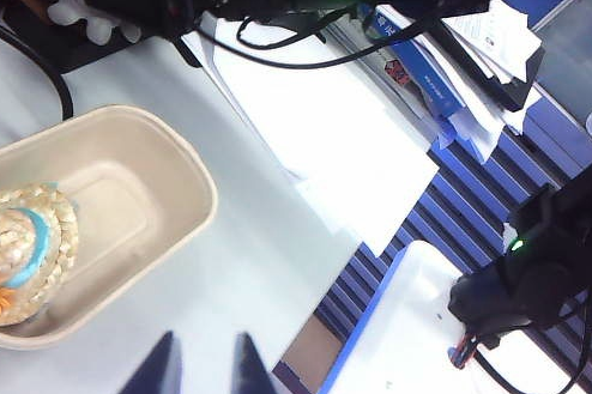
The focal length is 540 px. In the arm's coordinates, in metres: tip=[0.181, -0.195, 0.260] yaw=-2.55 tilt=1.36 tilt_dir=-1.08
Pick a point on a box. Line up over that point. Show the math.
Box: pixel (156, 182)
Spot straight below the gripper: below the image
Gap right in the image ≈ 0.034 m
Gap up in the image ≈ 0.226 m
Image right, in the arm's axes = (cos(yaw), sin(yaw)) = (cos(-2.55), sin(-2.55)) = (-0.830, -0.558)
Image up, in the arm's axes = (-sin(yaw), cos(yaw)) = (0.558, -0.830)
Move = gap right × image right + gap up × image up = 0.034 × (-0.830, -0.558) + 0.226 × (0.558, -0.830) = (0.098, -0.207) m
New position = tip + move = (0.181, -0.195) + (0.098, -0.207) = (0.279, -0.402) m
Length of the move = √(0.098² + (-0.207)²) = 0.229 m
Lined up before the move (within 0.02 m)? 0.229 ≥ 0.02, so no
